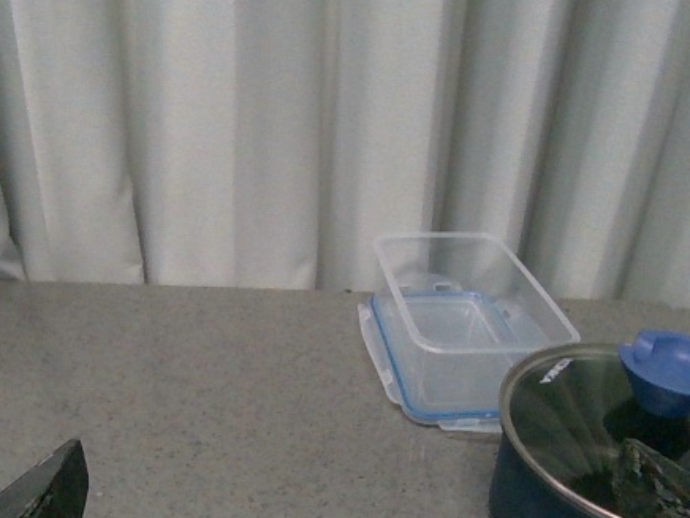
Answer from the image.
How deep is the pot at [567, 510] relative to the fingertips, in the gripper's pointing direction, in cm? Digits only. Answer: 16.2
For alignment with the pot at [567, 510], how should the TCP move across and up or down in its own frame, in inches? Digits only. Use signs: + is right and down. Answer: [+5.6, +7.5]
